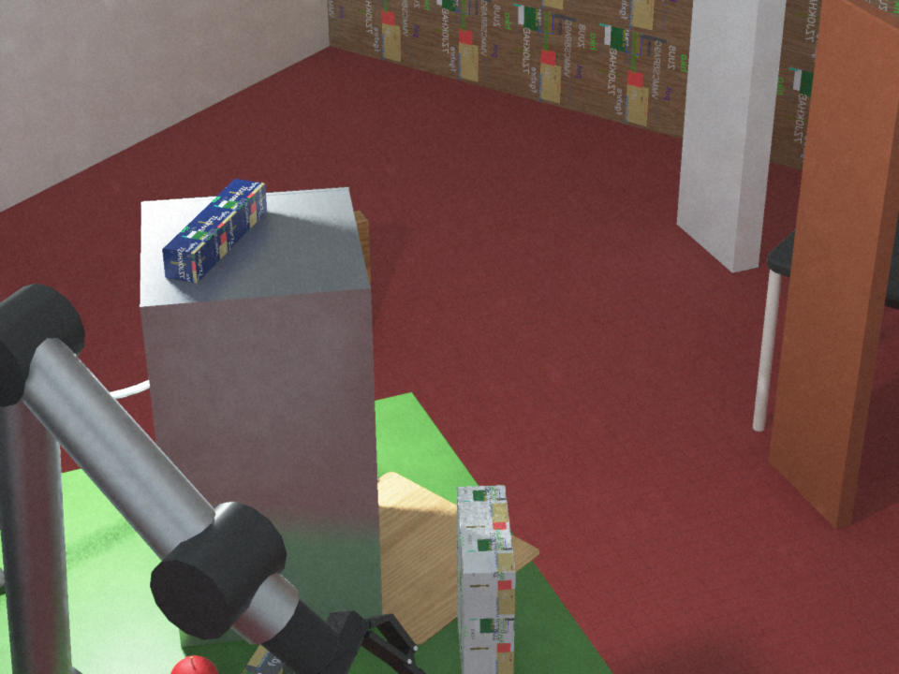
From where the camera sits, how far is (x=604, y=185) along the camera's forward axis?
5043 mm

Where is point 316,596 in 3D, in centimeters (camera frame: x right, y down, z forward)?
(-16.9, 32.8, 209.5)

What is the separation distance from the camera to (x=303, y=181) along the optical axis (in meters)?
5.083

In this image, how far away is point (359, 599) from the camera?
210.8cm

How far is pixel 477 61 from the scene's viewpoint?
566.4cm

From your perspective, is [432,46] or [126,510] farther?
[432,46]

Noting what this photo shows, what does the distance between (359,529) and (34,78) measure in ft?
10.475

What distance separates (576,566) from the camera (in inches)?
138.13

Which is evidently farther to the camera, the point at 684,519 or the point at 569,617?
the point at 684,519

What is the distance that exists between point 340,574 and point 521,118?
3.557 metres

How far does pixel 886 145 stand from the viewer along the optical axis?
314.3 centimetres

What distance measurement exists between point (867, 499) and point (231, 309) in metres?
2.220

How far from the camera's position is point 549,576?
137.13 inches

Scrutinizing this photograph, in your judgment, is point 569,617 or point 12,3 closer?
point 569,617

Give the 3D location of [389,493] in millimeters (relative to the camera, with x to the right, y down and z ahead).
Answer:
(-87, 225, 2376)

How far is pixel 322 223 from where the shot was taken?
6.595ft

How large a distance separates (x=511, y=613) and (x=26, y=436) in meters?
0.626
